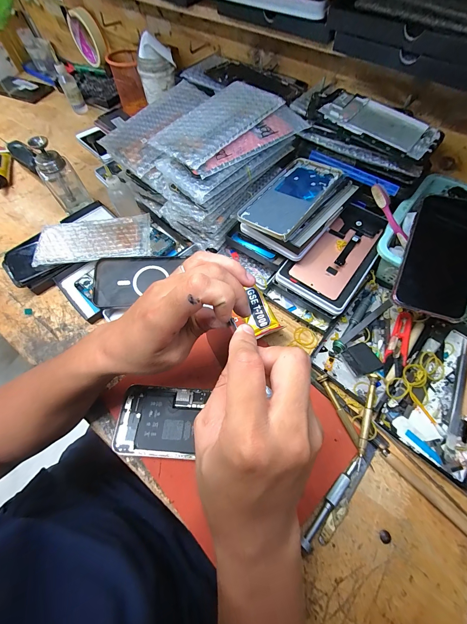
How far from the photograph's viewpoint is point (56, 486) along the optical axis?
0.43 metres

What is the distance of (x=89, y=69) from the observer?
0.64 meters

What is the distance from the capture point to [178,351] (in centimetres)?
21.9

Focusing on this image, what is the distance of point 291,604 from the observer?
0.17 m

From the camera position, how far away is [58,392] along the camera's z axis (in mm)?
254

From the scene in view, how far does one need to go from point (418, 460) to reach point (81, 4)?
101.5 cm

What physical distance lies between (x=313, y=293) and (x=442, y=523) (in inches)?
10.77

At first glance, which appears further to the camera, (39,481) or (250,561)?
(39,481)

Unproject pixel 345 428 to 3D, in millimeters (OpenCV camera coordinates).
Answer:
(130, 135, 305)

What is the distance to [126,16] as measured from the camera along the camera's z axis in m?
0.51

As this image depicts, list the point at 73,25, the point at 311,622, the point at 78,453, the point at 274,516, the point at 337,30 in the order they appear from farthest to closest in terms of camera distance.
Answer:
1. the point at 73,25
2. the point at 78,453
3. the point at 337,30
4. the point at 311,622
5. the point at 274,516

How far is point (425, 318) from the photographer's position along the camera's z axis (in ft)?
1.16

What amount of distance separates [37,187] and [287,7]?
1.665ft

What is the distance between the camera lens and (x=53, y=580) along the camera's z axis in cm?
24.1

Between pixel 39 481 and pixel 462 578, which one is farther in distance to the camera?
pixel 39 481

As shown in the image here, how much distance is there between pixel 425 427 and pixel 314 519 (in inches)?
6.48

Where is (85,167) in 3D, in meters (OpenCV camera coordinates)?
(-0.306, -0.297, 0.542)

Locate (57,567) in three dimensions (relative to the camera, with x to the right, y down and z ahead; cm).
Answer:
(-16.9, 24.5, 25.2)

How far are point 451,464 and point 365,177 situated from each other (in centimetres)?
37.4

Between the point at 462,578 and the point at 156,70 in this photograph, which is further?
the point at 156,70

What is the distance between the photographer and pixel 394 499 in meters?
0.28

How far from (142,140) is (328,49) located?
10.16 inches

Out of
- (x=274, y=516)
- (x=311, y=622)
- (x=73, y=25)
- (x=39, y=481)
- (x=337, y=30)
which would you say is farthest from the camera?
(x=73, y=25)
